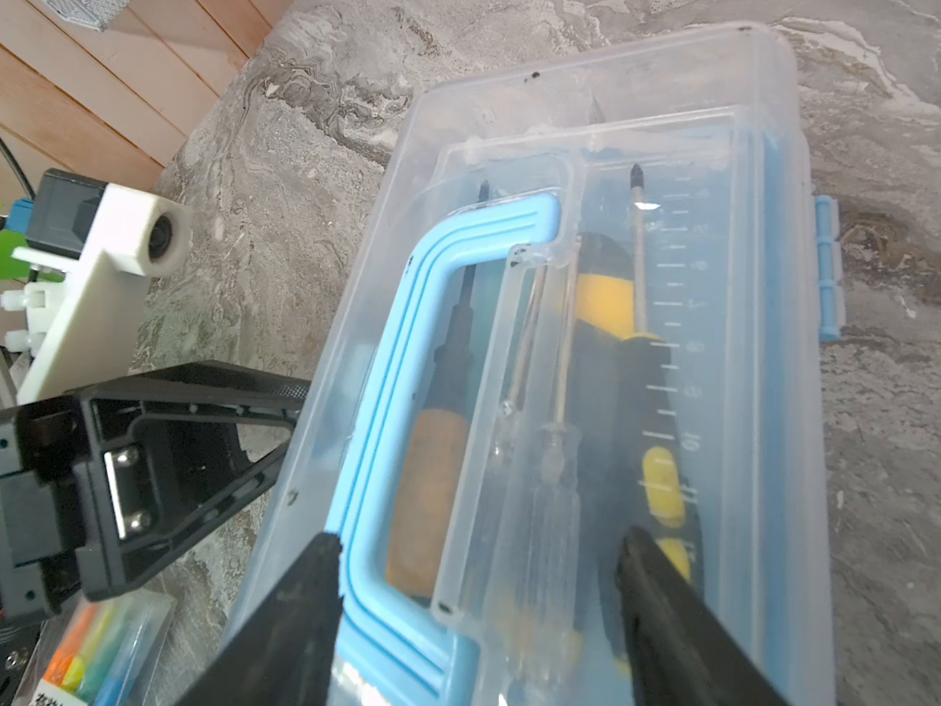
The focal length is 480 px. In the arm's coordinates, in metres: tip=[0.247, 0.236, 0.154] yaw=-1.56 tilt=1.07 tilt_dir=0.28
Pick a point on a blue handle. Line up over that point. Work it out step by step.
Blue handle: pixel (399, 368)
Where the gripper would land: (502, 561)
Gap right in the picture ≈ -0.027 m
Gap up in the picture ≈ 0.045 m
Picture right, in the arm's axes = (cos(yaw), sin(yaw)) = (cos(-1.56), sin(-1.56)) = (0.011, -1.000)
Picture up, in the arm's axes = (-sin(yaw), cos(yaw)) = (1.000, 0.011)
Move = gap right · picture right + gap up · picture up = -0.027 · (0.011, -1.000) + 0.045 · (1.000, 0.011) = (0.045, 0.027) m
Goal = tip + move = (0.247, 0.236) + (0.045, 0.027) = (0.292, 0.263) m
Distance to move = √(0.045² + 0.027²) = 0.052 m
Lined up before moving (within 0.02 m)? 0.052 ≥ 0.02, so no
